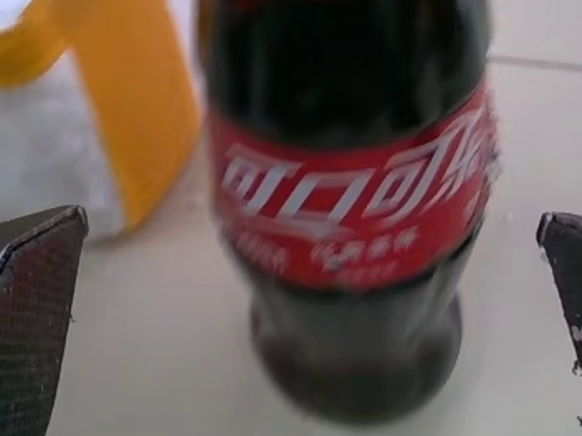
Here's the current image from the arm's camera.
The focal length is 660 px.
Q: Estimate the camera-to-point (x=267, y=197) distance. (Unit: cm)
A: about 11.3 centimetres
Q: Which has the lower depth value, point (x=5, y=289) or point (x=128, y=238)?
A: point (x=5, y=289)
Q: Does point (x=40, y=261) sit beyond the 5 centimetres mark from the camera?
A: yes
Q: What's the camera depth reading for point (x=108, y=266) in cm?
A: about 22.4 centimetres
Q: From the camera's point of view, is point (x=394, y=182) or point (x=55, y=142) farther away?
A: point (x=55, y=142)
